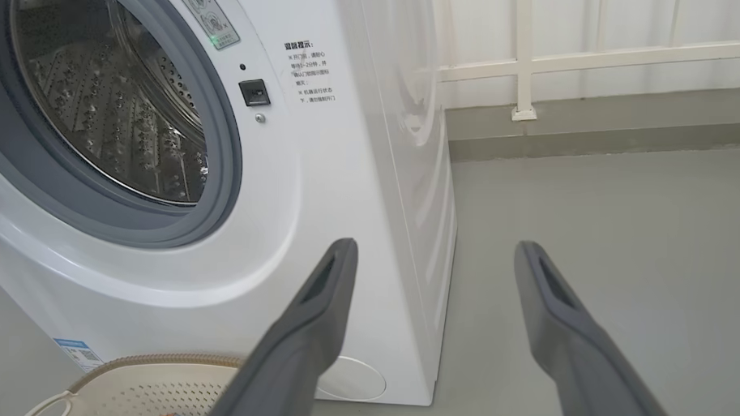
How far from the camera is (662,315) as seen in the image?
1.898ft

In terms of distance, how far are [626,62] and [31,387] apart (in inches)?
57.35

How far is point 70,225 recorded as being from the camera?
51.7cm

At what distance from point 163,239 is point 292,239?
0.577 feet

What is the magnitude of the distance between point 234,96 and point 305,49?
0.303 feet

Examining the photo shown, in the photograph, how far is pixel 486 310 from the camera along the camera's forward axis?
678 millimetres

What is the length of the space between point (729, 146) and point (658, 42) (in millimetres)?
319

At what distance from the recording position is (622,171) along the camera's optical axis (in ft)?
3.001

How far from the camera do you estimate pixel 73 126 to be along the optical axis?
536mm

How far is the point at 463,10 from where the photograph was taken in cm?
101.3

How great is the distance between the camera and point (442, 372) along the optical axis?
602mm

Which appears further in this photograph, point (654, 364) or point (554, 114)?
point (554, 114)

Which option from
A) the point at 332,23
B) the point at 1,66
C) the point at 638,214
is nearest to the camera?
the point at 332,23

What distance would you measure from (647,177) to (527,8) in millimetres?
505

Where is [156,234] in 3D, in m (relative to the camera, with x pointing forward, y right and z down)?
(0.492, -0.243, 0.030)

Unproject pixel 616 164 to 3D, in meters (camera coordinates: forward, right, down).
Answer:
(0.943, 0.619, -0.109)

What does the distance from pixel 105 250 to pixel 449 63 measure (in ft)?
2.938

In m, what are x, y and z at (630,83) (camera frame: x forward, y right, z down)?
(1.052, 0.746, -0.355)

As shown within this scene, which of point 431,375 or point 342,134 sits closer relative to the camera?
point 342,134

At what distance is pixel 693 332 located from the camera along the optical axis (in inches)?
21.40

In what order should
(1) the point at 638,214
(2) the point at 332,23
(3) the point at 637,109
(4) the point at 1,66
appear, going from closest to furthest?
(2) the point at 332,23, (4) the point at 1,66, (1) the point at 638,214, (3) the point at 637,109

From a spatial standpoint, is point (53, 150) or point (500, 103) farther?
point (500, 103)

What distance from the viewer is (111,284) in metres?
0.550
